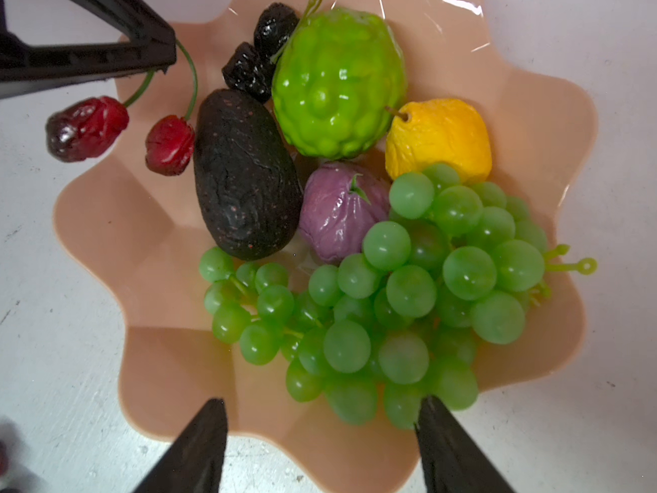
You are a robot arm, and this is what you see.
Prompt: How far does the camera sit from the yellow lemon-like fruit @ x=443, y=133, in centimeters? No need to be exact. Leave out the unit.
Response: 15

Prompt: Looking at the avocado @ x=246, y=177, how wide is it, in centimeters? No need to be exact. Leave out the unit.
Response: 5

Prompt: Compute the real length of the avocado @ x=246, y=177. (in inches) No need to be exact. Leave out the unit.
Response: 3

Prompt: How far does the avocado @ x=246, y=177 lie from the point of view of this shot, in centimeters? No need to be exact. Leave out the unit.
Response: 17

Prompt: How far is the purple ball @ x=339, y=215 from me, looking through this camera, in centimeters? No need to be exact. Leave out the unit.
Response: 16

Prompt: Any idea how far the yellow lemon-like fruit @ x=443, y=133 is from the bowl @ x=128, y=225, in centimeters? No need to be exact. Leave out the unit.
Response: 17

